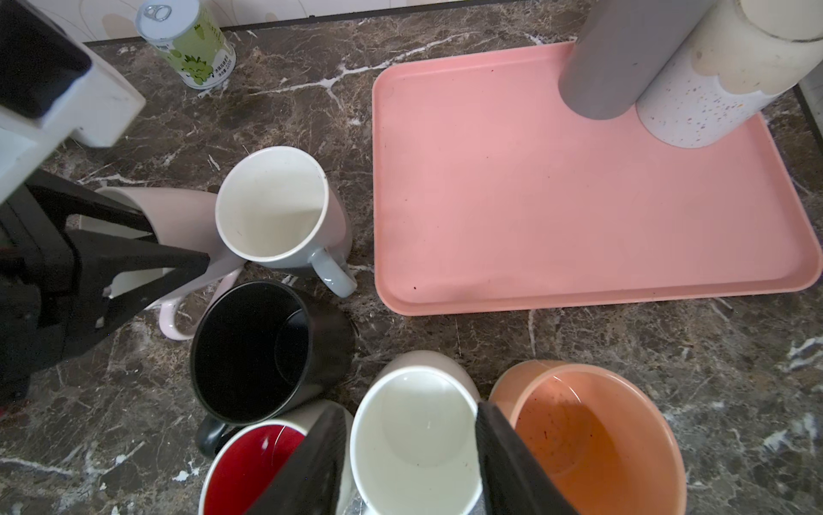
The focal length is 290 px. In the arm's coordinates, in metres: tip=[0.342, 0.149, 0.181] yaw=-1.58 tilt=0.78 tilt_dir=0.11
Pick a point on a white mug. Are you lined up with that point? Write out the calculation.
White mug: pixel (281, 217)
Spot straight below the gripper: (429, 377)
Gap right in the picture: about -0.126 m
Gap up in the picture: about 0.128 m
Picture right, in the arm's axes = (cos(yaw), sin(yaw)) = (cos(-1.58), sin(-1.58)) = (-0.009, -1.000)
Picture up, in the arm's axes = (-sin(yaw), cos(yaw)) = (1.000, -0.009)
Move = gap right * picture right + gap up * picture up = -0.126 * (-0.009, -1.000) + 0.128 * (1.000, -0.009) = (0.129, 0.125) m
Goal = tip + move = (0.342, 0.149) + (0.129, 0.125) = (0.471, 0.274) m
Distance to move = sqrt(0.129^2 + 0.125^2) = 0.180 m
Lined up (within 0.02 m)? 0.180 >= 0.02, so no
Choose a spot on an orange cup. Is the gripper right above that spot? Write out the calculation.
Orange cup: pixel (596, 433)
Spot straight below the gripper: (429, 377)
Gap right in the picture: about 0.124 m
Gap up in the picture: about -0.036 m
Picture right, in the arm's axes = (cos(yaw), sin(yaw)) = (cos(-1.58), sin(-1.58)) = (-0.009, -1.000)
Picture up, in the arm's axes = (-sin(yaw), cos(yaw)) = (1.000, -0.009)
Move = gap right * picture right + gap up * picture up = 0.124 * (-0.009, -1.000) + (-0.036) * (1.000, -0.009) = (-0.037, -0.124) m
Goal = tip + move = (0.342, 0.149) + (-0.037, -0.124) = (0.305, 0.025) m
Distance to move = sqrt((-0.037)^2 + (-0.124)^2) = 0.129 m
Lined up (within 0.02 m)? 0.129 >= 0.02, so no
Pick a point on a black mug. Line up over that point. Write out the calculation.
Black mug: pixel (272, 347)
Spot straight below the gripper: (429, 377)
Gap right in the picture: about -0.142 m
Gap up in the picture: about 0.025 m
Picture right, in the arm's axes = (cos(yaw), sin(yaw)) = (cos(-1.58), sin(-1.58)) = (-0.009, -1.000)
Picture up, in the arm's axes = (-sin(yaw), cos(yaw)) = (1.000, -0.009)
Move = gap right * picture right + gap up * picture up = -0.142 * (-0.009, -1.000) + 0.025 * (1.000, -0.009) = (0.026, 0.142) m
Goal = tip + move = (0.342, 0.149) + (0.026, 0.142) = (0.368, 0.291) m
Distance to move = sqrt(0.026^2 + 0.142^2) = 0.144 m
Lined up to begin with (within 0.02 m)? 0.144 >= 0.02, so no
